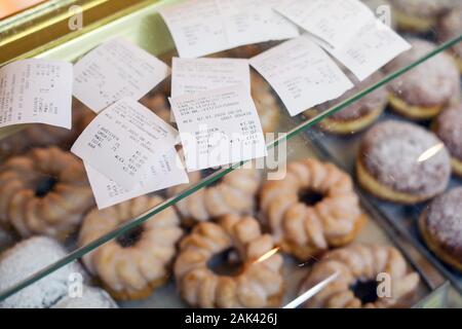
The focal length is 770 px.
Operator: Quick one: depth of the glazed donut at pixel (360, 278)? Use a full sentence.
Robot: The scene depth at the glazed donut at pixel (360, 278) is 632mm.
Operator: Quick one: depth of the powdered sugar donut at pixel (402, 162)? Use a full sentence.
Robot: The scene depth at the powdered sugar donut at pixel (402, 162) is 667mm.
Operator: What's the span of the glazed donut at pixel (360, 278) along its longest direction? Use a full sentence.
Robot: Physically, the glazed donut at pixel (360, 278) is about 94mm in length.
